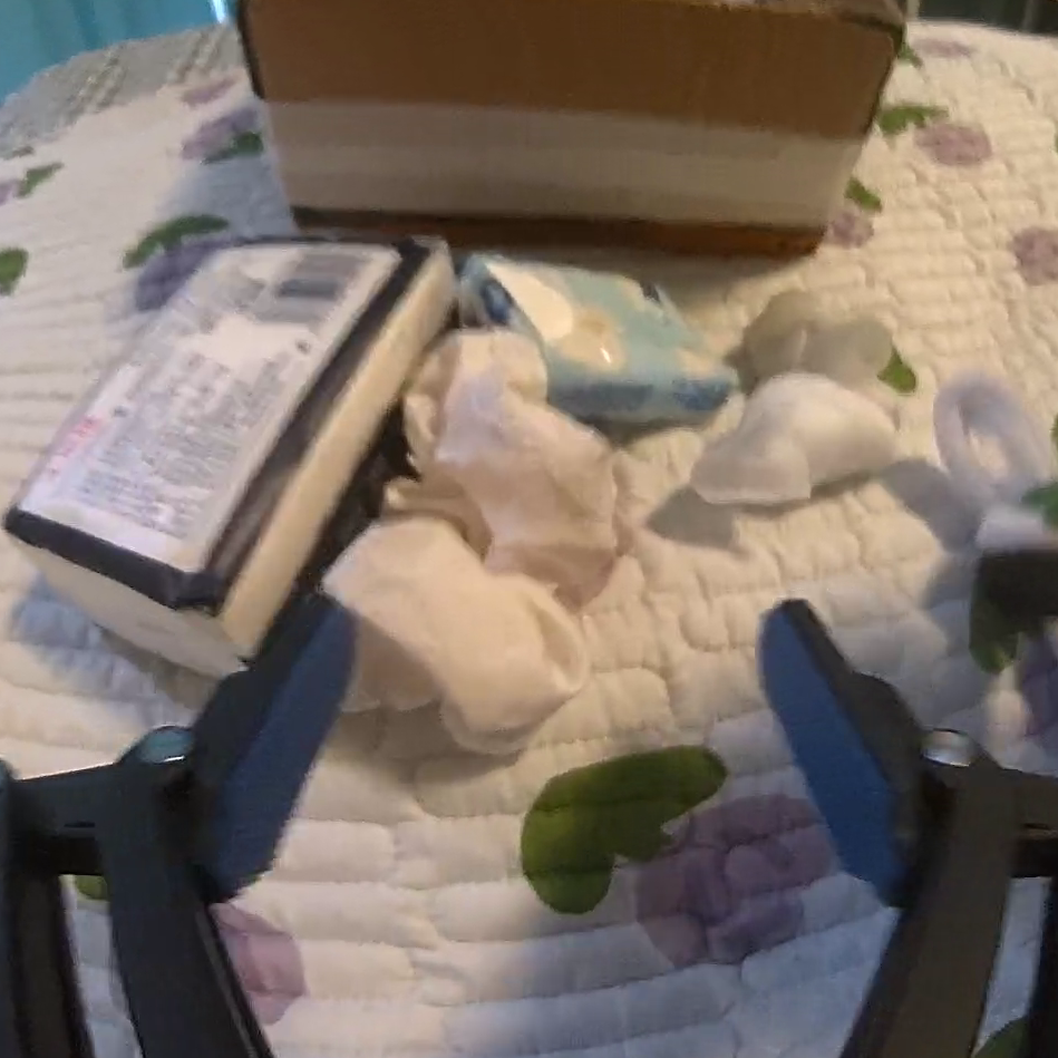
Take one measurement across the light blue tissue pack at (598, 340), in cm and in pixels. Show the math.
Physical size ~ 6.6 cm
Opposite edges: (515, 257), (682, 424)
Size in the image = sqrt((682 - 515)**2 + (424 - 257)**2) = 236 px
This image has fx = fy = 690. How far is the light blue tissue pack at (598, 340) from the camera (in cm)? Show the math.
Distance = focal length * physical size / size in the image = 690 * 6.6 / 236 = 19.3 cm
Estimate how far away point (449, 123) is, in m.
0.200
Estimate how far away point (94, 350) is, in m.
0.221
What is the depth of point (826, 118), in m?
0.198
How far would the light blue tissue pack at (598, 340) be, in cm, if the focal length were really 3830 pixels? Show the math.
Distance = focal length * physical size / size in the image = 3830 * 6.6 / 236 = 107.1 cm
